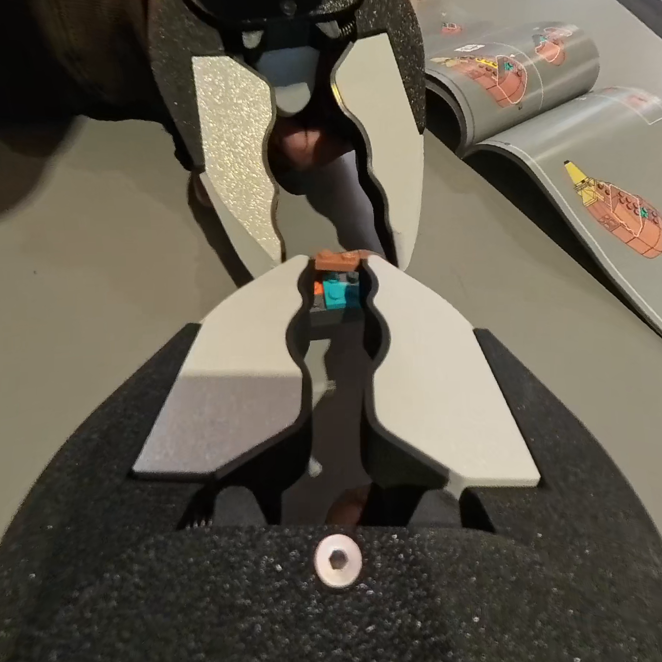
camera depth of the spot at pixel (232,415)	7.6 centimeters.
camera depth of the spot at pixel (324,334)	18.5 centimeters.
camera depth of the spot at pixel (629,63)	29.2 centimeters.
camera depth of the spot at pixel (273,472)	7.4 centimeters.
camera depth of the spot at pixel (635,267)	19.8 centimeters.
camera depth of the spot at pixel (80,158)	22.3 centimeters.
